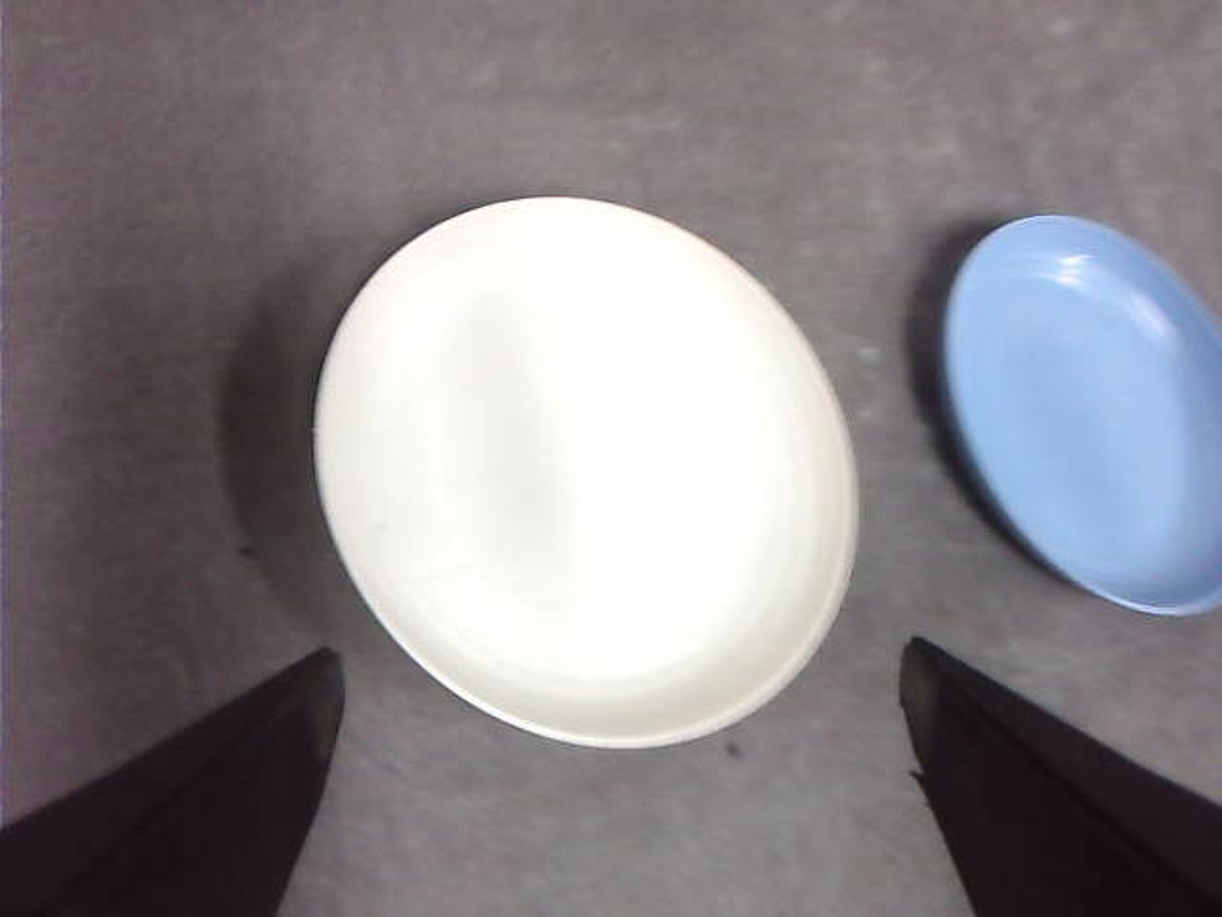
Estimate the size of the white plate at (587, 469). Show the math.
Actual size ≈ 20.4 cm
Edges: (421, 236), (753, 710)
Size in pixels = sqrt((753 - 421)^2 + (710 - 236)^2) = 579 px
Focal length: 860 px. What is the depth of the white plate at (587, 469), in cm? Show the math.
Distance from the camera = focal length * actual size / size in pixels = 860 * 20.4 / 579 = 30.3 cm
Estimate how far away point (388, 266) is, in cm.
30.0
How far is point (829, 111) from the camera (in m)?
0.441
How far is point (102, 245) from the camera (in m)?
0.294
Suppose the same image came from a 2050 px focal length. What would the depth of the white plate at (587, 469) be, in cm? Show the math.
Distance from the camera = focal length * actual size / size in pixels = 2050 * 20.4 / 579 = 72.2 cm
